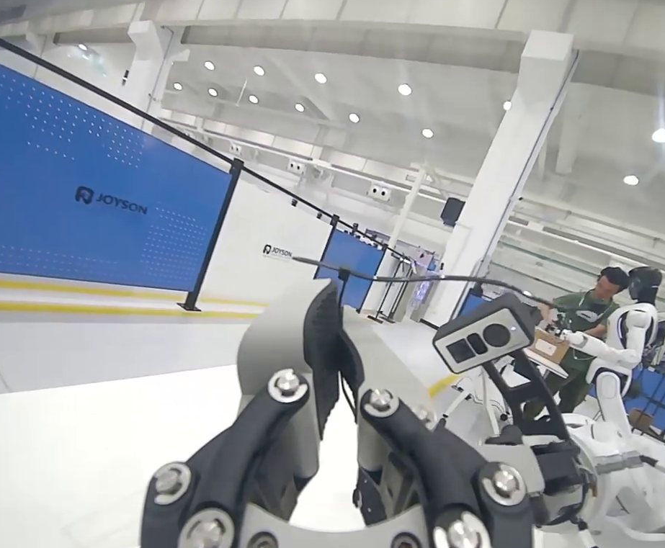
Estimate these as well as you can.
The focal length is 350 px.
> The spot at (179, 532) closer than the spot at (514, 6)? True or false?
true
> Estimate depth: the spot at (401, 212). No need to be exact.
6.3 m
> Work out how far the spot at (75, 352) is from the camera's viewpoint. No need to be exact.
1.5 m
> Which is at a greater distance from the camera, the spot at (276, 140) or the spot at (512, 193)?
the spot at (276, 140)
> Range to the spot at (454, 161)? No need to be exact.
6.4 m
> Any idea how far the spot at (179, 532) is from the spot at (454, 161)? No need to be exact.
7.0 m
